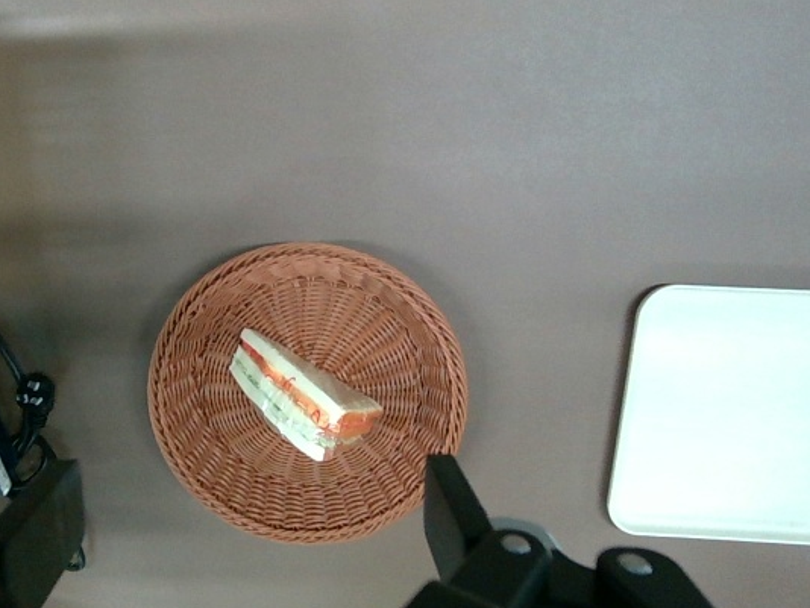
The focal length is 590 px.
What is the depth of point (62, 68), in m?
0.54
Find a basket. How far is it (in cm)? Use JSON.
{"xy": [190, 463], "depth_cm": 56.1}
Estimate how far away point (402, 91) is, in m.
0.53
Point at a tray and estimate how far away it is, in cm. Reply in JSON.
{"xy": [719, 417], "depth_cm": 57.8}
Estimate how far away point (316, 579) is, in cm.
63.9
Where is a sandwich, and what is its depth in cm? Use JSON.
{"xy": [302, 391], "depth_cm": 49.2}
